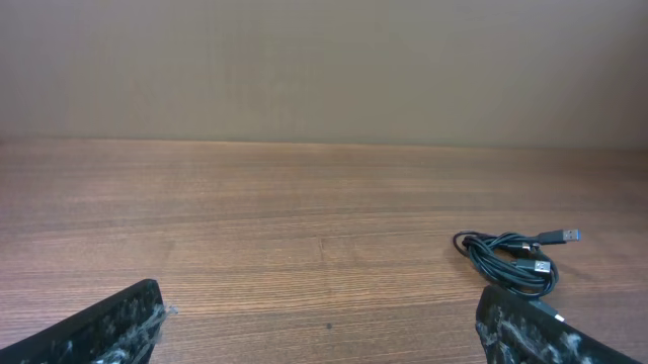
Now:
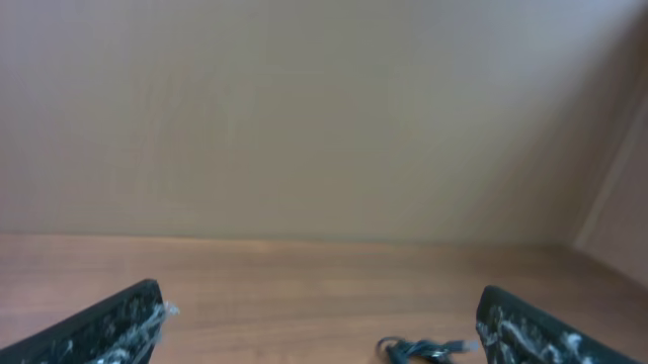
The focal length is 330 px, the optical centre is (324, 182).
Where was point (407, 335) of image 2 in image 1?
[485, 229]
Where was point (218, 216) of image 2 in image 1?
[271, 118]
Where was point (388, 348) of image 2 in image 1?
[466, 240]
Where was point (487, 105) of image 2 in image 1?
out of view
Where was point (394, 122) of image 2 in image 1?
out of view
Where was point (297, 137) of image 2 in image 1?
[352, 18]
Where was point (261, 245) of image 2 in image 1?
[318, 147]
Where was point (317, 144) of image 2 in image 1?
[376, 26]
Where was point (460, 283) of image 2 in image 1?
[544, 184]
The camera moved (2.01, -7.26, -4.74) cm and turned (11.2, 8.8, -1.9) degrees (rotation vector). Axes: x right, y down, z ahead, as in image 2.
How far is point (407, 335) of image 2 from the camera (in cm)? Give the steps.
Match in image 1: (485, 229)
Lens distortion: small
With the camera's turn undone = (485, 229) rotated by (-11.2, -8.8, 1.9) degrees = (429, 297)
Parallax in y = 297 - 335 = -38 px
Pixels from centre = 297 - 182 = 115 px
Depth = (focal length * move down - pixels from centre * move ahead) / parallax = (330 * (-7.26) - 115 * (-4.74)) / (-38) = (-2395.8 - (-545.1)) / (-38) = -1850.7 / (-38) = 48.7 cm
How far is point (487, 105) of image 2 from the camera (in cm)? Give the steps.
Match in image 1: out of view, so can't triangulate
Estimated depth ~ 70.8 cm
